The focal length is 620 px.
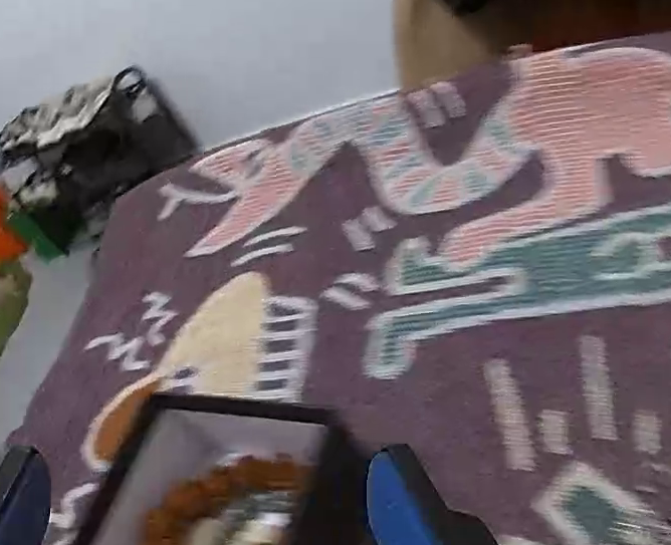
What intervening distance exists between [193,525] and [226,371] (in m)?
0.107

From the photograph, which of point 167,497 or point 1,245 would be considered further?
point 1,245

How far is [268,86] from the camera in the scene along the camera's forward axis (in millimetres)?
1849

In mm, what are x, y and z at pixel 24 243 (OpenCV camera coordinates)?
(-1244, -128, 2274)

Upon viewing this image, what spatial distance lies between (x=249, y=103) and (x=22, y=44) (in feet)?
2.583

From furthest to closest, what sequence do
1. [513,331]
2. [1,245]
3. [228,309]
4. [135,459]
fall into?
1. [1,245]
2. [228,309]
3. [513,331]
4. [135,459]

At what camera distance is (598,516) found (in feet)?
0.738

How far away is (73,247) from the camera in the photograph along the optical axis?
7.125 ft

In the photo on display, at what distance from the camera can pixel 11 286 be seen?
2216mm

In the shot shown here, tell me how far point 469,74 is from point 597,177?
0.119m

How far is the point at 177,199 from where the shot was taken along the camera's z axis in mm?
505

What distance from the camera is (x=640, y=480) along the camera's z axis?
227 mm

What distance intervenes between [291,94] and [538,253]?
163.9cm

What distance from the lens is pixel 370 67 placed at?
5.825 feet

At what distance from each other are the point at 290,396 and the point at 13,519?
0.817ft

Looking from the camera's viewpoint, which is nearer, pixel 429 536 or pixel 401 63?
pixel 429 536

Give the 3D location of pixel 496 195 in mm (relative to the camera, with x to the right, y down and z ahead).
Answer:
(102, -48, 379)

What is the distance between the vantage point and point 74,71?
6.002 ft

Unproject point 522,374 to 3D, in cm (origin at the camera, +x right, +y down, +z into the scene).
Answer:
(9.1, 4.7, 28.6)

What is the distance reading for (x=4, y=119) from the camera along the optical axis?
1.995m

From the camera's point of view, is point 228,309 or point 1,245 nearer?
point 228,309

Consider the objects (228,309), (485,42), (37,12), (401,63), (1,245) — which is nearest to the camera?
(228,309)

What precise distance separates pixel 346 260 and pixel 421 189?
7.3 centimetres
